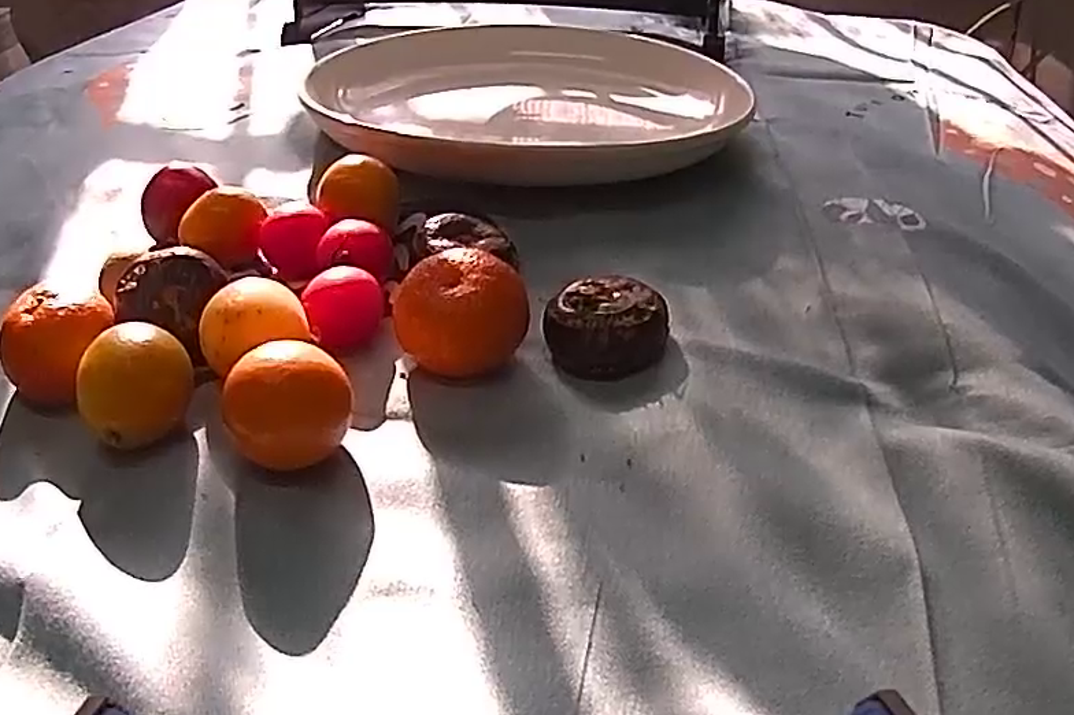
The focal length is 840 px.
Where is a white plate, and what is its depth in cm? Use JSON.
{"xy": [456, 103], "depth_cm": 47.7}
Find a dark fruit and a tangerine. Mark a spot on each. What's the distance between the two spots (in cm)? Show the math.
Dark fruit: pixel (602, 325), depth ≈ 27.0 cm
Tangerine: pixel (456, 307), depth ≈ 26.4 cm
Offset across the image ≈ 4.7 cm
Depth offset = 27.0 − 26.4 = 0.6 cm
Total distance = √(offset across the image² + depth offset²) = √(4.7² + 0.6²) = 4.7 cm
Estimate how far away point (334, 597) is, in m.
0.21
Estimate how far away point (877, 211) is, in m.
0.35
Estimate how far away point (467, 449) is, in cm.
25.1
